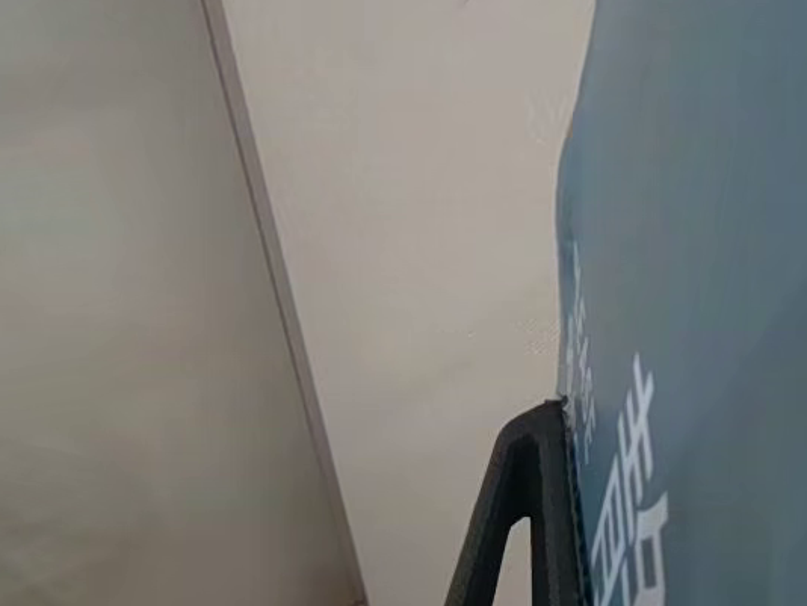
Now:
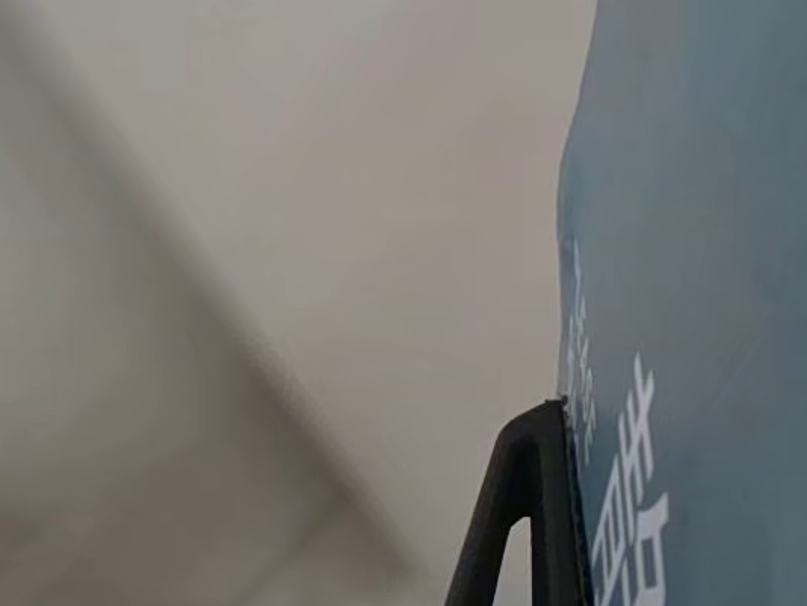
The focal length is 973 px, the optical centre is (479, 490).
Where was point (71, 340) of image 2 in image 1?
[138, 365]
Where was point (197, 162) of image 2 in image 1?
[324, 184]
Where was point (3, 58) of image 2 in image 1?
[177, 97]
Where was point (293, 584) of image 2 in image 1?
out of view
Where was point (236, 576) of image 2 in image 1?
out of view
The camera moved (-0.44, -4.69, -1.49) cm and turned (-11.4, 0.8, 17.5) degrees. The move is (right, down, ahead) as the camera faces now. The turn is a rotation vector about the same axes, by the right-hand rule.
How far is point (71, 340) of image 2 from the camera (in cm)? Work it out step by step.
Match in image 1: (138, 365)
Lens distortion: small
With the camera's turn undone = (138, 365) rotated by (11.4, -0.8, -17.5) degrees = (58, 280)
Disparity in y = 280 - 340 = -60 px
Pixels from centre = 280 - 490 = -210 px
Depth = (focal length · move down - pixels from centre · move ahead) / disparity = (973 · (-4.69) - (-210) · (-1.49)) / (-60) = (-4563.37 - 312.9) / (-60) = -4876.27 / (-60) = 81.3 cm
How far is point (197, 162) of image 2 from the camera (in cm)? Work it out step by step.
Match in image 1: (324, 184)
Lens distortion: small
With the camera's turn undone = (324, 184) rotated by (11.4, -0.8, -17.5) degrees = (174, 27)
Disparity in y = 27 - 162 = -135 px
Pixels from centre = 27 - 490 = -463 px
Depth = (focal length · move down - pixels from centre · move ahead) / disparity = (973 · (-4.69) - (-463) · (-1.49)) / (-135) = (-4563.37 - 689.87) / (-135) = -5253.24 / (-135) = 38.9 cm
